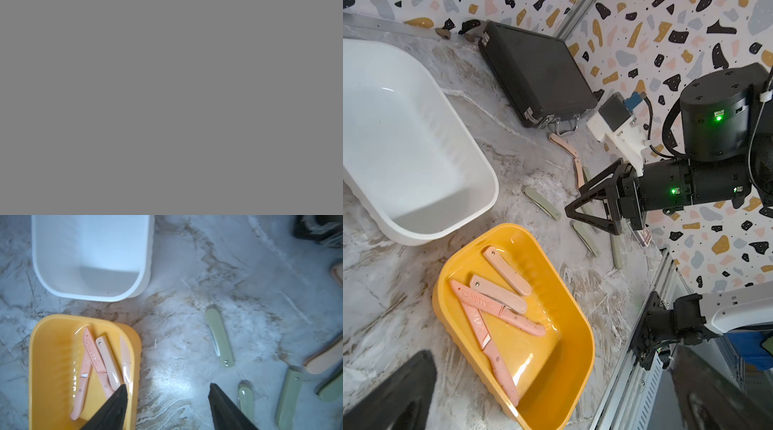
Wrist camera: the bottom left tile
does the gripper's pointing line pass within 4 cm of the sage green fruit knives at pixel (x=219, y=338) nope
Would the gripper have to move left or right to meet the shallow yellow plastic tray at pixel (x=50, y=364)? left
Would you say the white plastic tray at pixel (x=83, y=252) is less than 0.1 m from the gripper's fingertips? nope
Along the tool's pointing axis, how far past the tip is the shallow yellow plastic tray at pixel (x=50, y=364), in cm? around 9.0 cm
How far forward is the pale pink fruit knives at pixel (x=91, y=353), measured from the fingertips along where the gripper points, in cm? around 11.4 cm
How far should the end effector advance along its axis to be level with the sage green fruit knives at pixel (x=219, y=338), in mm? around 106 mm
